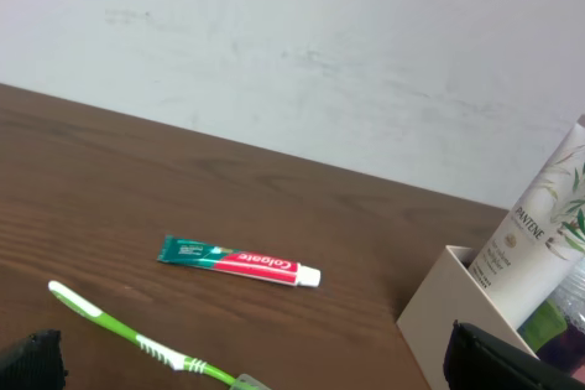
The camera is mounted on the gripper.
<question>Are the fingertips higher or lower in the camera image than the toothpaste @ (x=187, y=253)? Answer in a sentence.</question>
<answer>The fingertips are lower in the camera image.</answer>
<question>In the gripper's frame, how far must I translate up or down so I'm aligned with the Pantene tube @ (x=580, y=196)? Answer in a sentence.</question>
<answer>You'd move 2.7 centimetres down.</answer>
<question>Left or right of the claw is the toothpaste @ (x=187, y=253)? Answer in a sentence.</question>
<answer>The answer is left.</answer>
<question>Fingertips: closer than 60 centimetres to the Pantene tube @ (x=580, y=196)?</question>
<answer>yes</answer>
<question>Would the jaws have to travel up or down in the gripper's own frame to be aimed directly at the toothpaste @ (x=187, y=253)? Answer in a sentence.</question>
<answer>Shift down.</answer>
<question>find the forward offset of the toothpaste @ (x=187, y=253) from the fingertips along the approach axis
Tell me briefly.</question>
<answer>About 23.4 centimetres, forward only.</answer>
